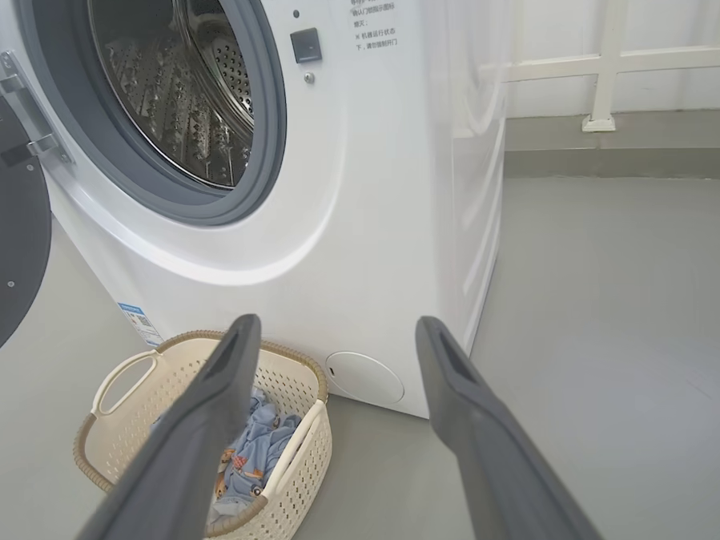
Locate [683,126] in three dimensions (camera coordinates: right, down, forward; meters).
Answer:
(0.790, -0.349, 1.023)

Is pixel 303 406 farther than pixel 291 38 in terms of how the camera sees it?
Yes

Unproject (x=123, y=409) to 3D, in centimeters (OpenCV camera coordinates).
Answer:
(-32.7, 19.3, 50.6)

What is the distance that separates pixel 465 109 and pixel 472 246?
18.9 cm

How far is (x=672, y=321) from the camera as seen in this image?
0.630m

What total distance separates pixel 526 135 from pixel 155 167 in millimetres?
989

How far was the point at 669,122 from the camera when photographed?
1.053m

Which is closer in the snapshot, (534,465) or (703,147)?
(534,465)

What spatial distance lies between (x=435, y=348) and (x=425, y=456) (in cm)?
48.4

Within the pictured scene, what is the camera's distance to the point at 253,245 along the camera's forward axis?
476 mm

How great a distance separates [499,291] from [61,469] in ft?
2.682

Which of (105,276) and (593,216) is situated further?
(593,216)

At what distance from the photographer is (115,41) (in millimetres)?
528

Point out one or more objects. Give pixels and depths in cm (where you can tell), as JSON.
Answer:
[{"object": "white railing", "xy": [603, 64], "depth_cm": 102.2}, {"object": "basket", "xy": [126, 456]}]

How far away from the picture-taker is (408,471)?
502mm

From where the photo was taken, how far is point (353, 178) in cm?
34.6

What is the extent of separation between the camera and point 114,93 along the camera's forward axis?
1.699 feet

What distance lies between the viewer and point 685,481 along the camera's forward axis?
44.3cm
